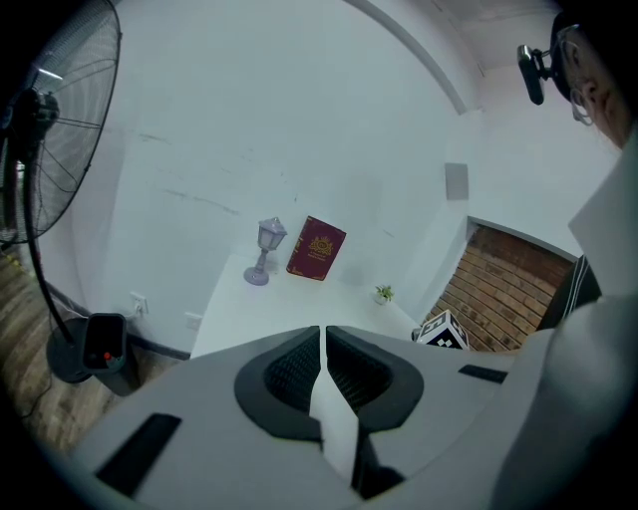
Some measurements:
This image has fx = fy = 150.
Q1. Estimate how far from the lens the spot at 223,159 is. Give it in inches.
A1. Approximately 14in.

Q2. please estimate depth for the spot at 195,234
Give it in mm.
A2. Approximately 416mm.

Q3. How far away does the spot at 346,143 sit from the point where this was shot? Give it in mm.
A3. Approximately 468mm.

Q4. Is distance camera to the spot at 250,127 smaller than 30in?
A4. Yes.

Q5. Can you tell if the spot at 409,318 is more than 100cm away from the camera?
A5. No.

